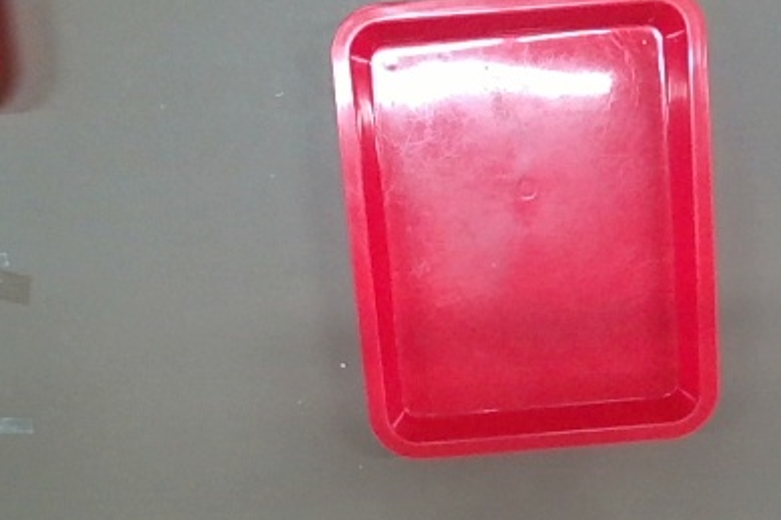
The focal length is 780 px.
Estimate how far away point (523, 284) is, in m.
0.598
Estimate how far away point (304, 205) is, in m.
0.589
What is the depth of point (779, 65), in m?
0.575
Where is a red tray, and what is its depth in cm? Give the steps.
Location: (525, 131)
Opposite edges: (351, 235), (711, 205)
Apparent span = sqrt((711 - 351)**2 + (235 - 205)**2) = 361 px
Real span ~ 26.1 cm
Depth = focal length * real span / apparent span = 780 * 26.1 / 361 = 56.4 cm
